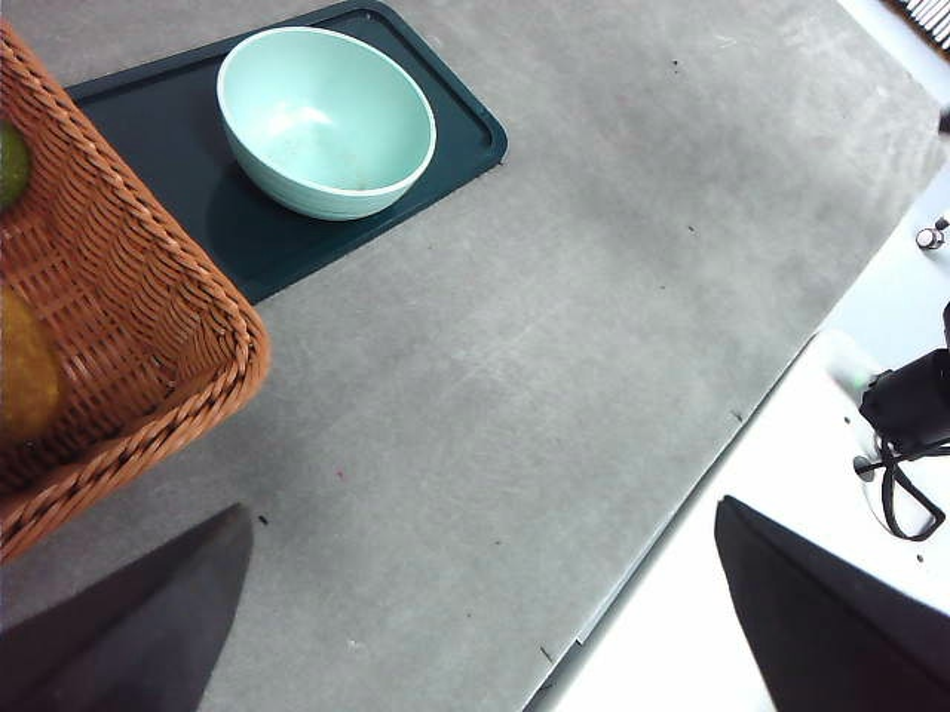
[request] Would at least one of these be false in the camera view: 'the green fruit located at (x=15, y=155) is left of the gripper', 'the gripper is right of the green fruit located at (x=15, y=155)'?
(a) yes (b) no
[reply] (b)
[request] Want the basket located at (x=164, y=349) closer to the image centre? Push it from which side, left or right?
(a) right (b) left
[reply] (b)
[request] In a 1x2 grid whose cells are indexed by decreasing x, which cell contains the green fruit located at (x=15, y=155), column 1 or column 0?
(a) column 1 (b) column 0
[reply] (a)
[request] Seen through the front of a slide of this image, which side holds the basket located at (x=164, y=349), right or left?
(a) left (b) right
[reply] (a)
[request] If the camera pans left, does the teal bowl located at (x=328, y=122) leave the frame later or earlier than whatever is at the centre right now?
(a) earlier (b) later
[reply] (b)
